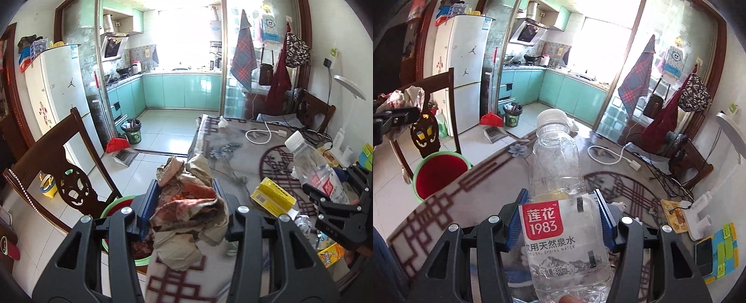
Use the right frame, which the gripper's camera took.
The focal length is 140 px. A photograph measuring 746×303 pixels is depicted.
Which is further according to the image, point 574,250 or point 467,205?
point 467,205

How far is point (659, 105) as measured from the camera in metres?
0.80

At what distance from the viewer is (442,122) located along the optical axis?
1252mm

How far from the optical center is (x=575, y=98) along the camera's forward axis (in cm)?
253.6

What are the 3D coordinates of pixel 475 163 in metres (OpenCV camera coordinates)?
(-0.847, 0.061, 1.258)

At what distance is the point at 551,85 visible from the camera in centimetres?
258.3

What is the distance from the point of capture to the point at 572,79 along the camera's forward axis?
2.37 m

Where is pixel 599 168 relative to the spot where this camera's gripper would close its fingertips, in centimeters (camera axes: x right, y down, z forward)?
(13.8, 0.3, 35.7)

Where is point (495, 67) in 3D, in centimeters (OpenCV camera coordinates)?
(-72.0, -101.5, 125.9)

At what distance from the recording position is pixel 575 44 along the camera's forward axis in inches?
93.13

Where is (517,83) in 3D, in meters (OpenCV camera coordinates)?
(-0.682, -1.192, 2.019)

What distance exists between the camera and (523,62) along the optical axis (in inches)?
89.62

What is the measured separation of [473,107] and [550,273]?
1922mm

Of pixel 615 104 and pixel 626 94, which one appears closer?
pixel 626 94

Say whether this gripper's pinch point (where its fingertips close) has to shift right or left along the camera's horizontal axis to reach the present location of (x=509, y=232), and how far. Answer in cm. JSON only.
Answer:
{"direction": "left", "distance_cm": 3.0}

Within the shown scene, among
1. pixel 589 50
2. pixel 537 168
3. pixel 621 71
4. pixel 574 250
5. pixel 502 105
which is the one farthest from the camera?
pixel 589 50

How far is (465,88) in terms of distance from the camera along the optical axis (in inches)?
48.29

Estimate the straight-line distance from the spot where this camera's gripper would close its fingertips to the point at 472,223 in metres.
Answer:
0.23

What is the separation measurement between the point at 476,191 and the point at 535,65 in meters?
2.86

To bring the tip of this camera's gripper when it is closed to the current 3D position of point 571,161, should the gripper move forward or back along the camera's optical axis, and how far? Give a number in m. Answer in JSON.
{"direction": "back", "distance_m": 0.018}

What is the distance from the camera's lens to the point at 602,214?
8.7cm

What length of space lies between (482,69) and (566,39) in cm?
211.8

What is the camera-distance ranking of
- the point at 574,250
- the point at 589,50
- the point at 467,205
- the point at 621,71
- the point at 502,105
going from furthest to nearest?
the point at 589,50
the point at 502,105
the point at 621,71
the point at 467,205
the point at 574,250

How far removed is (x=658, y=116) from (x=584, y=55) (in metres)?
2.44

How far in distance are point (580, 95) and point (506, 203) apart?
254.6 cm

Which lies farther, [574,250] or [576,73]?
[576,73]

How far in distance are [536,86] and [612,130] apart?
6.510 ft
